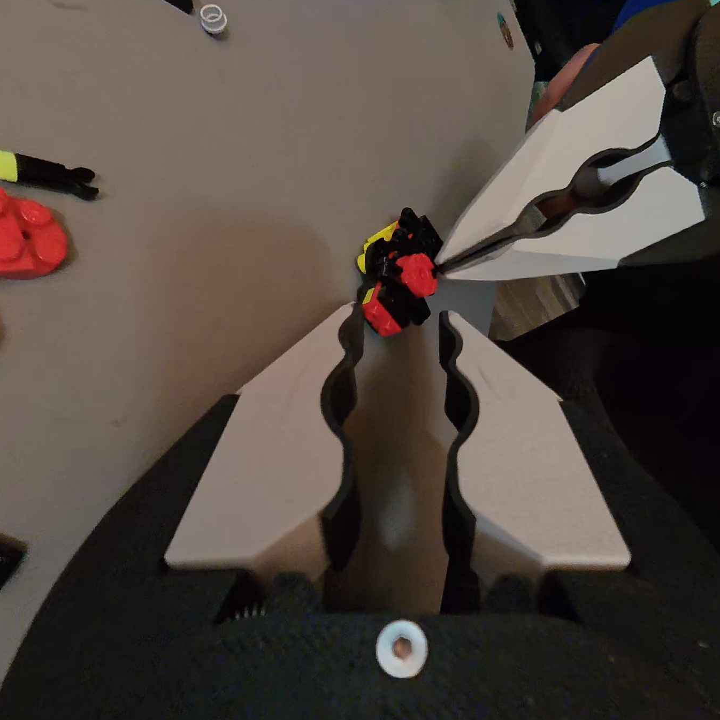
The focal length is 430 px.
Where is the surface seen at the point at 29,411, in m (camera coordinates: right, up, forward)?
(-0.062, -0.010, 0.091)

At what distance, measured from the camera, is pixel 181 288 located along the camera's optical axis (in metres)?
0.117

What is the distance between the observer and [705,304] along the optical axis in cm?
27.3

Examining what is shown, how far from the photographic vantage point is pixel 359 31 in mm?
206

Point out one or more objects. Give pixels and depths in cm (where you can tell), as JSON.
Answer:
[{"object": "grey table", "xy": [229, 175], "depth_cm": 13.5}, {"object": "clear stud", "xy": [213, 20]}, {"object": "red plate", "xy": [1, 231], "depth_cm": 8.8}]

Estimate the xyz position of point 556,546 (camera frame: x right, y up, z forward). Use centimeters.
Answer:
(3.0, -2.8, 6.3)

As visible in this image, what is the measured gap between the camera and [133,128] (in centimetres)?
11.7

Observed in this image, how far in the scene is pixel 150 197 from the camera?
117mm

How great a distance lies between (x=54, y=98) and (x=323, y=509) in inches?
4.30

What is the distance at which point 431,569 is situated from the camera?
0.544 ft

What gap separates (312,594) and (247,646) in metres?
0.010

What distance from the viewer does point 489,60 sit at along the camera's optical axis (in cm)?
34.8

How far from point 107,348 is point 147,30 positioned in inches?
3.60

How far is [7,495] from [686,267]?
36.8 centimetres

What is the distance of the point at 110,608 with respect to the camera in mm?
62
